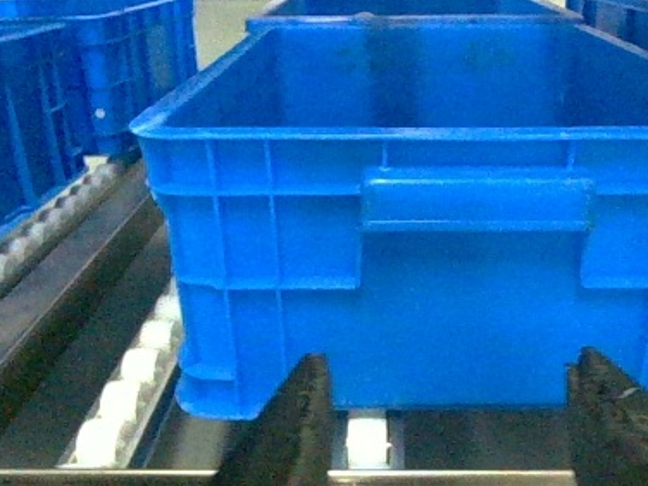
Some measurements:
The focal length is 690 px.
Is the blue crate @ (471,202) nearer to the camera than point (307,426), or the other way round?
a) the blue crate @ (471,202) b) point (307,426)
b
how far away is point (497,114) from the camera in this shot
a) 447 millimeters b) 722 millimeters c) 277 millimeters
b
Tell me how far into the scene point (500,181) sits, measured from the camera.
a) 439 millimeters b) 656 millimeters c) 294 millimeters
c
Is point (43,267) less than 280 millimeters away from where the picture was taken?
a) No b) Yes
a
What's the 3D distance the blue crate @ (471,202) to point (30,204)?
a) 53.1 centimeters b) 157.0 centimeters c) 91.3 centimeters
a
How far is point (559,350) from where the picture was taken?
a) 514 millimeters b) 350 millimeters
b
